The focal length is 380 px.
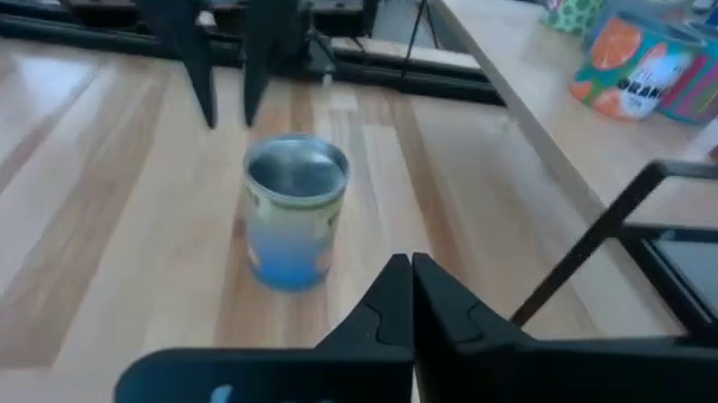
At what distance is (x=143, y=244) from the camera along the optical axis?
0.296 metres

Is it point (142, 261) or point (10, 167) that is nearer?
point (142, 261)

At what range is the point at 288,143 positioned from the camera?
247mm

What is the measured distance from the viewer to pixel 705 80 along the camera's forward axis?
0.290 metres

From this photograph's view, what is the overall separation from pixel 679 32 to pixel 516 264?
21.8 cm

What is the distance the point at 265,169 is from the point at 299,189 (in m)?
0.024

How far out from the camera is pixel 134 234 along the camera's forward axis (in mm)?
301

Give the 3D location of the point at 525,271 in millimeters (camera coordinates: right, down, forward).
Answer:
(153, 64, 348)

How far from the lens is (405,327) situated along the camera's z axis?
0.066m

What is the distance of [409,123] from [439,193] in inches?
5.19

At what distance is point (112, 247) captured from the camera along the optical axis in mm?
288

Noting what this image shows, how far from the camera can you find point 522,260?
357 millimetres

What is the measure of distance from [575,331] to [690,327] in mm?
117

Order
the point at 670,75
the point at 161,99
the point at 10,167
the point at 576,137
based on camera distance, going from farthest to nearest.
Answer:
1. the point at 161,99
2. the point at 10,167
3. the point at 670,75
4. the point at 576,137

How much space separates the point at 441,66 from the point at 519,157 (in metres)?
0.205

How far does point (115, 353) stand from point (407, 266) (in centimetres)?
22.7

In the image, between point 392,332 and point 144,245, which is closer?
point 392,332

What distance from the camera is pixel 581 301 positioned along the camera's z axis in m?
0.333

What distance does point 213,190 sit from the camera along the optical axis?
0.350 metres

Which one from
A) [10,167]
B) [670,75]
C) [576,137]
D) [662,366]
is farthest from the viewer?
[10,167]

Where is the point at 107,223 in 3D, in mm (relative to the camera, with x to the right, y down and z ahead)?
(-198, 18, 303)

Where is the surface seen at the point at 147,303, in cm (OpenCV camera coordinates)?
(-14.4, 6.9, 26.2)

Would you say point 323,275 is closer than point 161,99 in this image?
Yes
